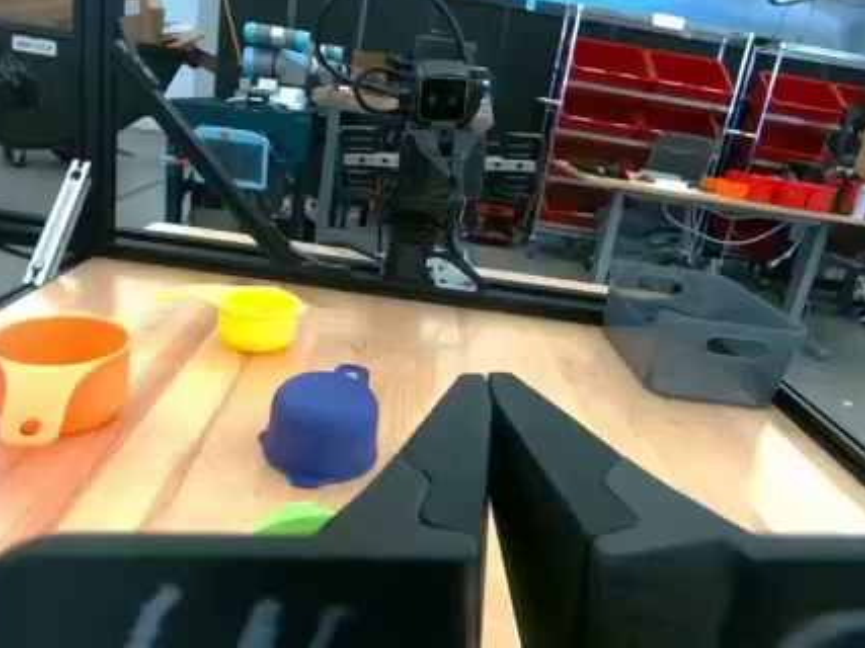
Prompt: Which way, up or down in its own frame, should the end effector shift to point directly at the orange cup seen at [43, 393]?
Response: Down.

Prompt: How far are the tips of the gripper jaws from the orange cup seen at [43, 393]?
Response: Roughly 34.6 cm.

